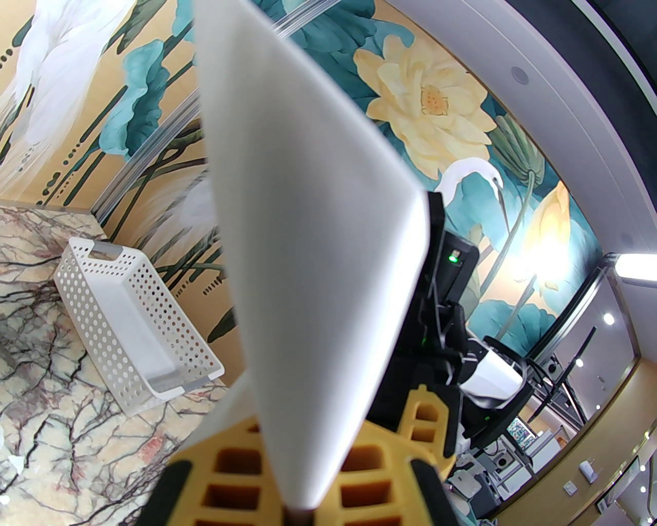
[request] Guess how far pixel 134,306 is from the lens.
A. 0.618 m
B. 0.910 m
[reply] A
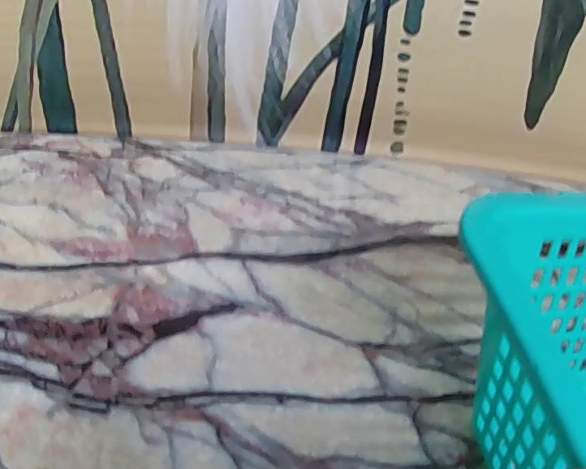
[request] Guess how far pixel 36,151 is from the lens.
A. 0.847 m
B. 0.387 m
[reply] B
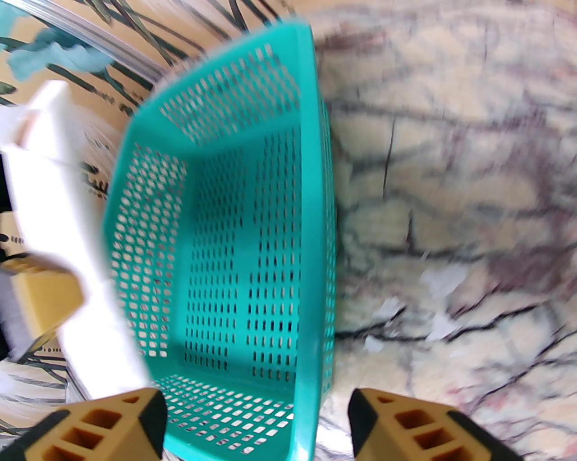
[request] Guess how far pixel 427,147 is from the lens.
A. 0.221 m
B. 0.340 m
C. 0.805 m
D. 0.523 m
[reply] A
